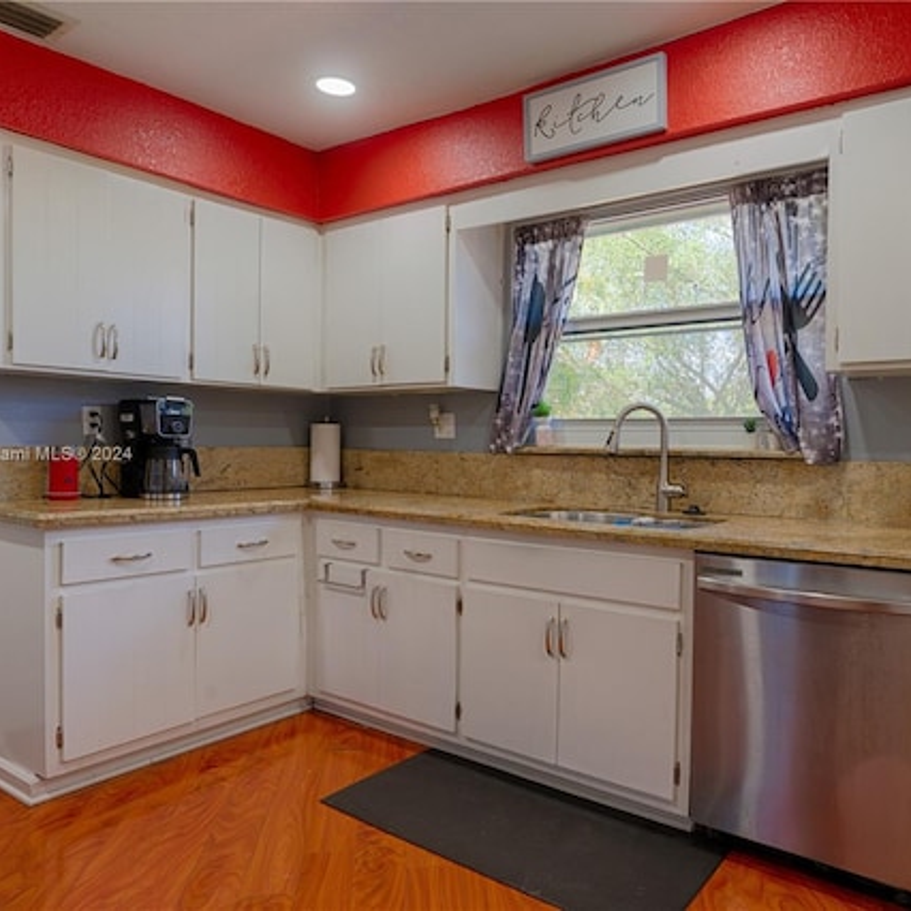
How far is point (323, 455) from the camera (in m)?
3.684
